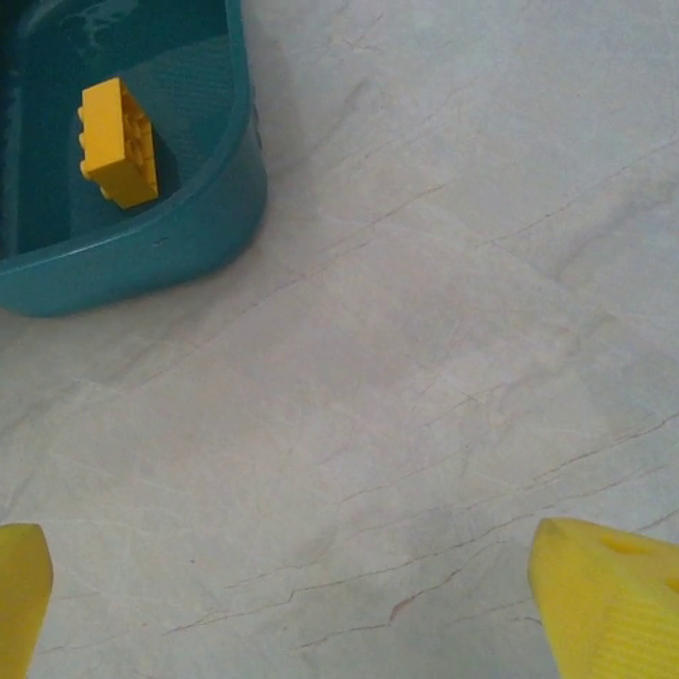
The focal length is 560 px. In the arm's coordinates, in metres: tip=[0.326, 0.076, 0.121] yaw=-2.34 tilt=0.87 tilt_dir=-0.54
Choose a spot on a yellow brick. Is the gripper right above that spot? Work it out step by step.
Yellow brick: at (118, 137)
Where the gripper would land: (369, 556)
Offset right in the picture ≈ -0.093 m
Offset up in the picture ≈ 0.169 m
Picture right, in the arm's axes = (cos(yaw), sin(yaw)) = (cos(-2.34), sin(-2.34)) = (-0.696, -0.718)
Picture up, in the arm's axes = (-sin(yaw), cos(yaw)) = (0.718, -0.696)
Move = offset right * picture right + offset up * picture up = -0.093 * (-0.696, -0.718) + 0.169 * (0.718, -0.696) = (0.186, -0.051) m
New position = tip + move = (0.326, 0.076) + (0.186, -0.051) = (0.512, 0.025) m
Length of the move = sqrt(0.186^2 + (-0.051)^2) = 0.193 m
Lined up (within 0.02 m)? 0.193 >= 0.02, so no
